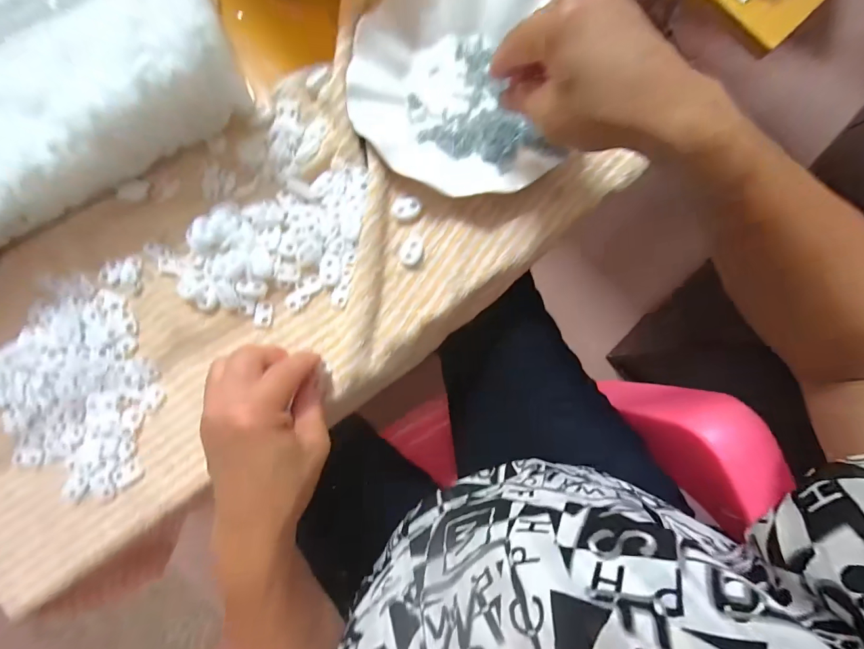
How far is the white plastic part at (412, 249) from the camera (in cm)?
29.8
